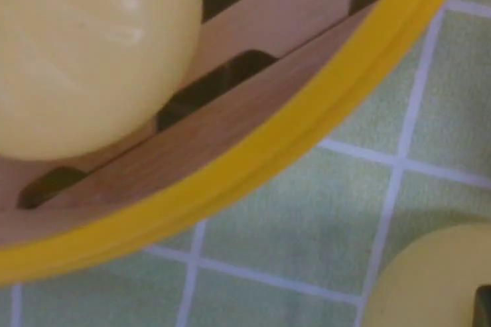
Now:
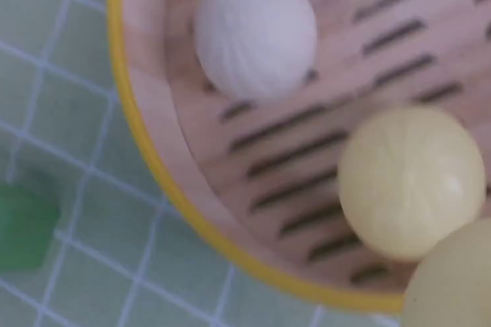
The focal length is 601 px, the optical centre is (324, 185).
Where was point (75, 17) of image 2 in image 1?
out of view
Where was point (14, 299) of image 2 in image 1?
out of view
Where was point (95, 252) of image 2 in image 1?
out of view
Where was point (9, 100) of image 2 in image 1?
out of view
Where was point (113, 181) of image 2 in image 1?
out of view
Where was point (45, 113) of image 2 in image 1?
out of view
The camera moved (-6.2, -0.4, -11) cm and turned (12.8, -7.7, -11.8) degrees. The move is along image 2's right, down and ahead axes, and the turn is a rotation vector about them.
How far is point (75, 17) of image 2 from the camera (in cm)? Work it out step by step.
Match in image 1: out of view, so can't triangulate
Estimated depth: about 34.5 cm
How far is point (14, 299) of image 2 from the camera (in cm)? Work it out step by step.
Match in image 1: out of view, so can't triangulate
Estimated depth: about 35.9 cm
